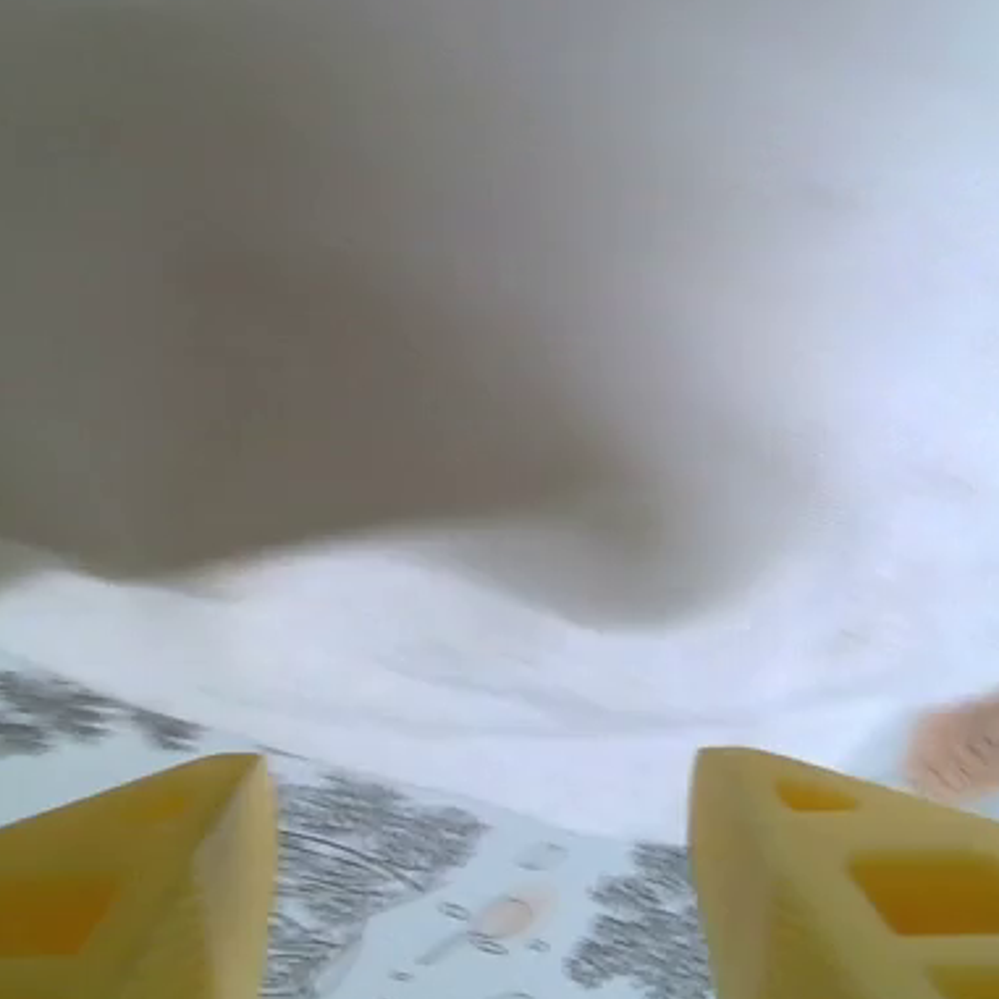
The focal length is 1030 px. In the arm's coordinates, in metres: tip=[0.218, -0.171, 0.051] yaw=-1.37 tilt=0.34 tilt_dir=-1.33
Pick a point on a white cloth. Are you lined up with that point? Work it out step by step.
White cloth: at (675, 260)
Going straight down, the gripper lands at: (375, 570)
Offset right in the picture ≈ 0.038 m
Offset up in the picture ≈ 0.036 m
Picture right, in the arm's axes = (cos(yaw), sin(yaw)) = (cos(-1.37), sin(-1.37)) = (0.199, -0.980)
Picture up, in the arm's axes = (-sin(yaw), cos(yaw)) = (0.980, 0.199)
Move = offset right × picture right + offset up × picture up = 0.038 × (0.199, -0.980) + 0.036 × (0.980, 0.199) = (0.043, -0.030) m
Target = tip + move = (0.218, -0.171) + (0.043, -0.030) = (0.261, -0.201) m
Length of the move = √(0.043² + (-0.030)²) = 0.052 m
Lined up (within 0.02 m)? 0.052 ≥ 0.02, so no
